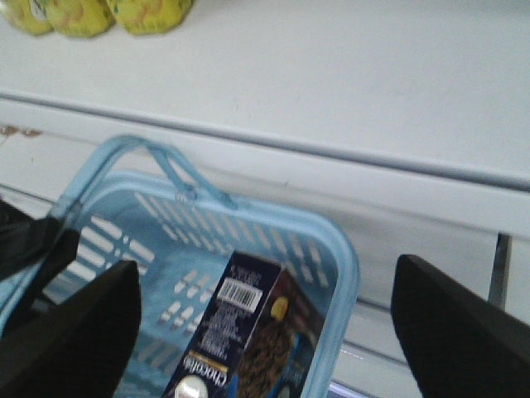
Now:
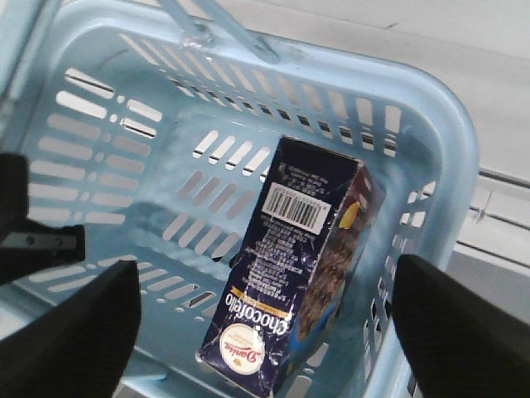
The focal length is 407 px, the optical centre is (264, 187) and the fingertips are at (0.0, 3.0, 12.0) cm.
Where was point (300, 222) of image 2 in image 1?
[241, 303]
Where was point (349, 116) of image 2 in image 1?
[288, 251]
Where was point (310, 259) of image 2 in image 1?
[247, 331]
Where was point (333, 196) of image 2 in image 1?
[264, 285]
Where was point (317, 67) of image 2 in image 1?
[261, 213]
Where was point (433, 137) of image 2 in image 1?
[334, 261]
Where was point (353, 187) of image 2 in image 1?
[279, 282]
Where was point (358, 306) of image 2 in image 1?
out of view
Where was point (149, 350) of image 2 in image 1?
out of view
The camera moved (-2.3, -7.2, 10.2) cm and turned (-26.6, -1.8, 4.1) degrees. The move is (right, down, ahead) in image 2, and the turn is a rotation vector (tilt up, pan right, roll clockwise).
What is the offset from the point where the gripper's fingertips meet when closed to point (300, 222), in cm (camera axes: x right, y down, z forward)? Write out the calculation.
In image 1: (241, 303)
Lens distortion: small
Corrected for the turn = (241, 303) rotated by (26.6, 1.8, -4.1) degrees = (256, 111)
Disparity in y = 111 - 222 = -111 px
Pixels from centre = 111 - 187 = -76 px
Depth = (focal length * move down - pixels from centre * move ahead) / disparity = (407 * (-7.2) - (-76) * 10.2) / (-111) = (-2930.4 - (-775.2)) / (-111) = -2155.2 / (-111) = 19.4 cm
Right of the camera = (x - centre x) * depth / focal length = (300 - 264) * 19.4 / 407 = 1.7 cm
Down from the camera = (y - centre y) * depth / focal length = (222 - 187) * 19.4 / 407 = 1.7 cm
From the fingertips = (right, down, depth) - fingertips = (1.7, 1.7, 19.4) - (0.0, 3.0, 12.0) = (1.7, -1.3, 7.4) cm
Would the fingertips close on that exact spot? no
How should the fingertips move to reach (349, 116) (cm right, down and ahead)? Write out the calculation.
In image 1: (288, 251)
Lens distortion: small
Corrected for the turn = (288, 251) rotated by (26.6, 1.8, -4.1) degrees = (300, 55)
Disparity in y = 55 - 116 = -61 px
Pixels from centre = 55 - 187 = -132 px
Depth = (focal length * move down - pixels from centre * move ahead) / disparity = (407 * (-7.2) - (-132) * 10.2) / (-61) = (-2930.4 - (-1346.4)) / (-61) = -1584 / (-61) = 26.0 cm
Right of the camera = (x - centre x) * depth / focal length = (349 - 264) * 26.0 / 407 = 5.4 cm
Down from the camera = (y - centre y) * depth / focal length = (116 - 187) * 26.0 / 407 = -4.5 cm
From the fingertips = (right, down, depth) - fingertips = (5.4, -4.5, 26.0) - (0.0, 3.0, 12.0) = (5.4, -7.5, 14.0) cm
Would the fingertips close on that exact spot? no
